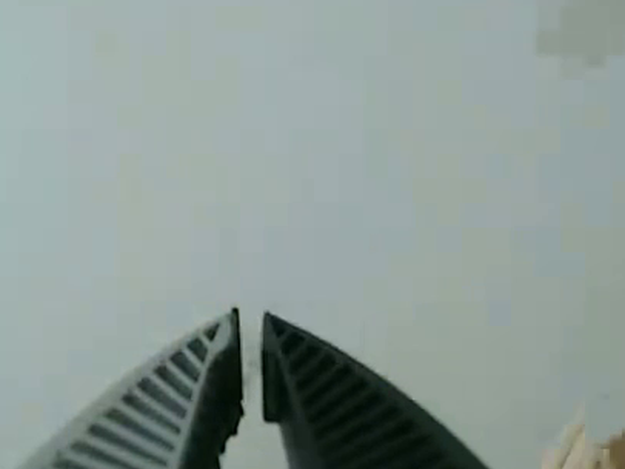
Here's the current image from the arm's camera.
Estimate how far from the lens point (56, 146) is. In centimeters, please. Tell me briefly.
45.3 centimeters, roughly.
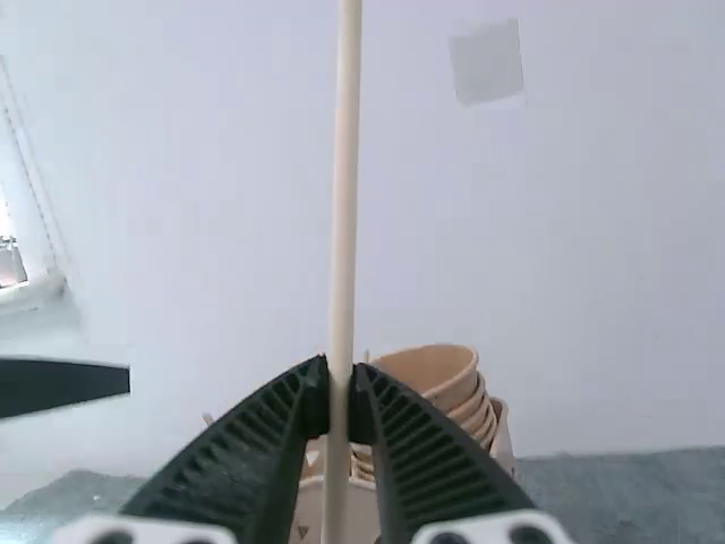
Estimate how far from the lens point (223, 121) is. In centimeters, please. Tell me briefly.
53.9 centimeters, roughly.
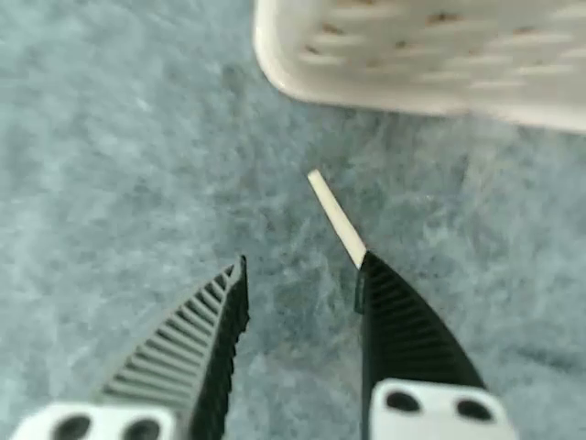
Estimate how far from the lens point (70, 363) is. In centimeters, please. Tell me briefly.
13.9 centimeters, roughly.
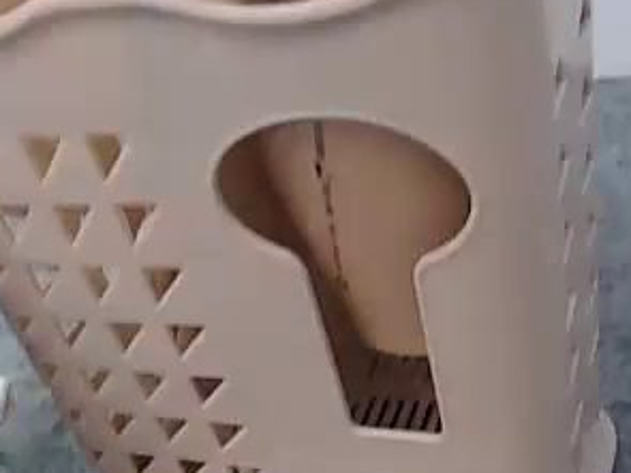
Estimate how far from the lens point (463, 242) is. In centimeters, please. Tell me briefly.
17.1 centimeters, roughly.
